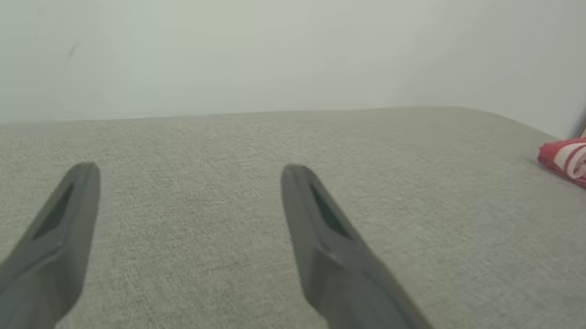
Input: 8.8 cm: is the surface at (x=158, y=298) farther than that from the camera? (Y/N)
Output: Y
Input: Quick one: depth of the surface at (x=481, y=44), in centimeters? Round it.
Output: about 85 cm
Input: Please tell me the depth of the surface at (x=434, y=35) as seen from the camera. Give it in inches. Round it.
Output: about 30 in
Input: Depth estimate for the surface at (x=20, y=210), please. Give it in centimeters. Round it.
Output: about 16 cm
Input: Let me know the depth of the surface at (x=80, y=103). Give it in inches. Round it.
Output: about 18 in
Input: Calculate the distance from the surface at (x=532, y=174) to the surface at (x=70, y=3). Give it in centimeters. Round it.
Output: about 41 cm
